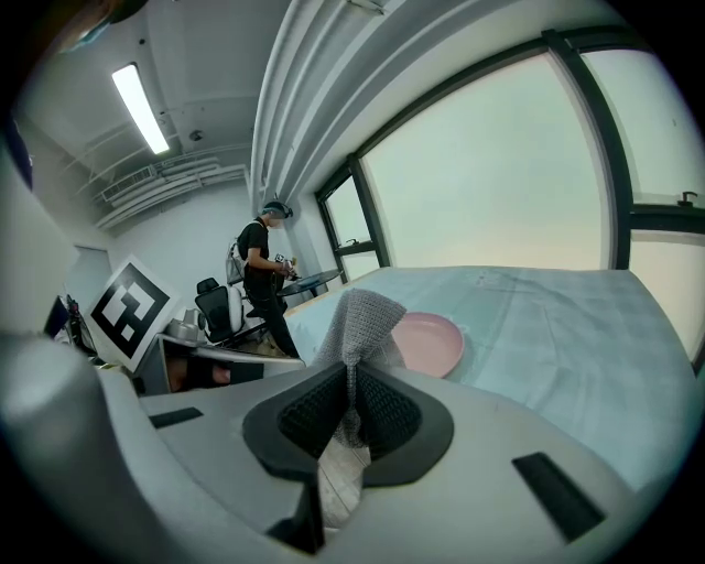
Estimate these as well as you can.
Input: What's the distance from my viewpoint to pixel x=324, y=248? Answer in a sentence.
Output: From the lens, pixel x=324, y=248 is about 7.6 ft away.
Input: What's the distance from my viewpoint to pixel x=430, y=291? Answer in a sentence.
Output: From the lens, pixel x=430, y=291 is about 2.0 ft away.
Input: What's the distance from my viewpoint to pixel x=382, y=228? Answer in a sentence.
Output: From the lens, pixel x=382, y=228 is about 5.1 ft away.
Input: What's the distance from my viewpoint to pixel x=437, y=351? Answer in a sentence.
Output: From the lens, pixel x=437, y=351 is about 1.0 ft away.
